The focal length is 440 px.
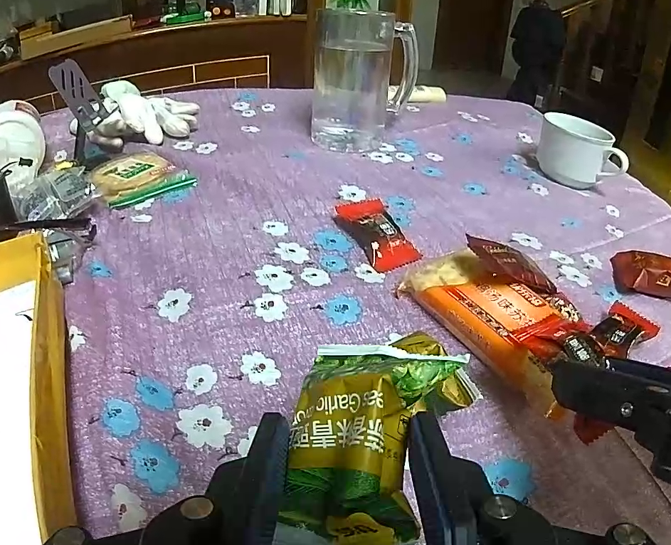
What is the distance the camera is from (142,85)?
99.7 centimetres

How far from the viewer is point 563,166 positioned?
414 millimetres

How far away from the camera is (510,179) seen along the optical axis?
1.372 feet

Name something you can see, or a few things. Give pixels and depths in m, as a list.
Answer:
- box [49, 343]: 0.179 m
- garlic pea packet [348, 450]: 0.094 m

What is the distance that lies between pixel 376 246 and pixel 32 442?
0.227 metres

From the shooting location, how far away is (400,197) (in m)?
0.370

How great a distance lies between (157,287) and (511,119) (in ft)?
1.806

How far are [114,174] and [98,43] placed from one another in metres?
0.829

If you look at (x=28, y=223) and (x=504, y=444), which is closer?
(x=504, y=444)

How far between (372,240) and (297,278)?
0.192 feet

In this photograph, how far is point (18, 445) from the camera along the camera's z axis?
0.157 m

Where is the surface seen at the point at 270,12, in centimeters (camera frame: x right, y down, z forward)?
(-17.6, -69.6, 101.4)

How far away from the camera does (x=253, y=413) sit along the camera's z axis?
0.616ft

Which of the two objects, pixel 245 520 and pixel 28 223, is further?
pixel 28 223

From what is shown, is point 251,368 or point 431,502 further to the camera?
point 251,368

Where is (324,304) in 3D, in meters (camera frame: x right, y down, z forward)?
(-0.006, 0.018, 0.252)

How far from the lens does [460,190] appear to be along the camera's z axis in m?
0.388

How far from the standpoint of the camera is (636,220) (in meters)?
0.373
